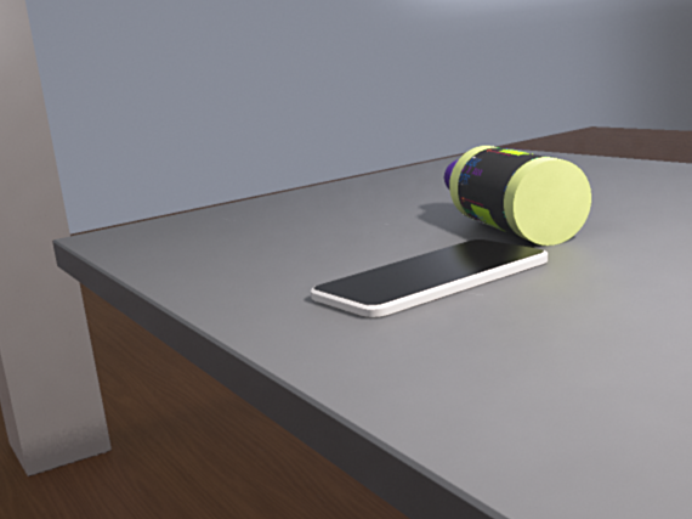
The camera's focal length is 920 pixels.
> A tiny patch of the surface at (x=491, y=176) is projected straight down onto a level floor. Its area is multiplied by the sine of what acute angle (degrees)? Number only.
35
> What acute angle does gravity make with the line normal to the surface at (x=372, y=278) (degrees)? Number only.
0
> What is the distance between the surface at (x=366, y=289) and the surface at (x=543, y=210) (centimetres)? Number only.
16.4
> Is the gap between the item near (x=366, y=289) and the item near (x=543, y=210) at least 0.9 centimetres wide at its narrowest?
yes
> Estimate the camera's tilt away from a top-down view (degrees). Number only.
76
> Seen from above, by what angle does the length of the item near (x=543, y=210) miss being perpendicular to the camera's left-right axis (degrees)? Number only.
16
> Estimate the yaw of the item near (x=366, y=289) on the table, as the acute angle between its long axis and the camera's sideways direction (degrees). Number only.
36
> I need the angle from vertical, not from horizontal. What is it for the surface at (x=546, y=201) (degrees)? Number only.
0
